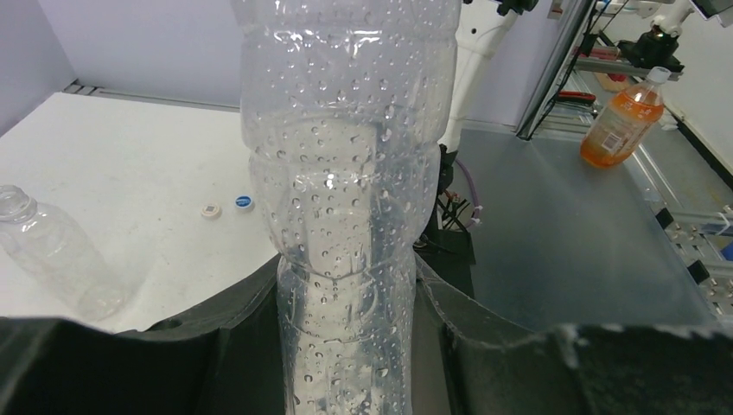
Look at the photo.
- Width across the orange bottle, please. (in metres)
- The orange bottle: about 0.087 m.
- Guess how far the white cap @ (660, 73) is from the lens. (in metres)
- 0.692 m from the camera.
